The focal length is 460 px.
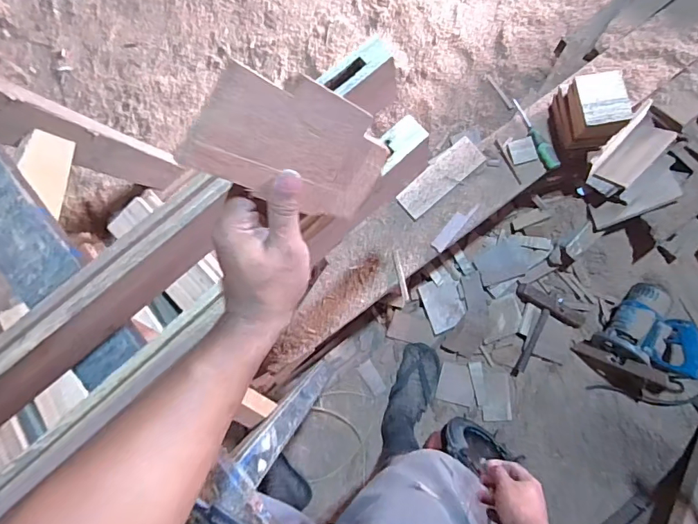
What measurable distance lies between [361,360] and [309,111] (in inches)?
41.04

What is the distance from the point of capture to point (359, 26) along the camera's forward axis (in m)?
1.34

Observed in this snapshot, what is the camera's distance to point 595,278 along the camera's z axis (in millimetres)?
1182

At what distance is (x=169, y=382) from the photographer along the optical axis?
396mm

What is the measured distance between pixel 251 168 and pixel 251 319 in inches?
4.81

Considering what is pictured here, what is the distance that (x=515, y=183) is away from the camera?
96.8cm

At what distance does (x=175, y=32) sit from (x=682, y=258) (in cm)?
159.5

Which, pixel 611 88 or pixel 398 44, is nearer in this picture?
pixel 611 88

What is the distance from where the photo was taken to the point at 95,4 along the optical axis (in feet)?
4.77

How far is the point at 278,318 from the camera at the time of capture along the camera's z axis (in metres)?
0.40

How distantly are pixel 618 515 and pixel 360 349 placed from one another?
75.0 cm

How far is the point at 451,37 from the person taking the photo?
1300 mm

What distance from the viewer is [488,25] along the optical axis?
1.29 meters

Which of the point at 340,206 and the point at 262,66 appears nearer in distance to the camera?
the point at 340,206

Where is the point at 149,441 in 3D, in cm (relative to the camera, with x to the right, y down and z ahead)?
(-13.7, 12.4, 37.7)

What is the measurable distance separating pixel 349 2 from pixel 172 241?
1150 millimetres

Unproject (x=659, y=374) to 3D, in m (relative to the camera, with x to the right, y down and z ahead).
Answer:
(0.708, 0.256, 0.990)

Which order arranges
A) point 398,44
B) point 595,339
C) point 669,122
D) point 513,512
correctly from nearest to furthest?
point 513,512 < point 669,122 < point 595,339 < point 398,44

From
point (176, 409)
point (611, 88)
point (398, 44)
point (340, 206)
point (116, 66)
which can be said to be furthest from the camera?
point (116, 66)

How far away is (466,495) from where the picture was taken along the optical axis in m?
0.81

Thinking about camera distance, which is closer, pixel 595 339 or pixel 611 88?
pixel 611 88

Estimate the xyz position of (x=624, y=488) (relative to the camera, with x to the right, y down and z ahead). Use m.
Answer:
(0.682, 0.553, 1.115)

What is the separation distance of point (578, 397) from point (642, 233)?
1.545ft
